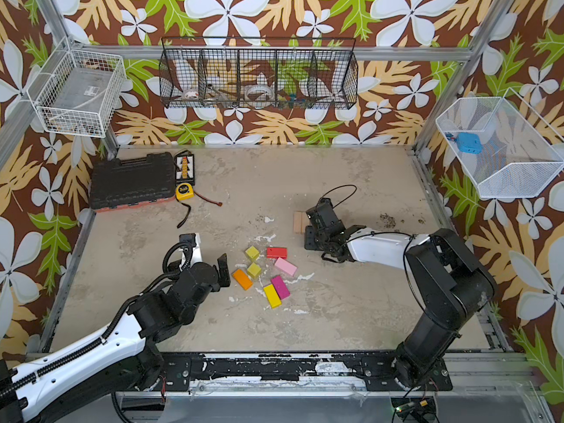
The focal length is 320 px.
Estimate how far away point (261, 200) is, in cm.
107.1
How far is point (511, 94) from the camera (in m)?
0.815
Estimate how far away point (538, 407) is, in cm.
71.8
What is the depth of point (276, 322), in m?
0.834
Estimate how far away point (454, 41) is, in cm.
94.1
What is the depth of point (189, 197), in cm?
106.7
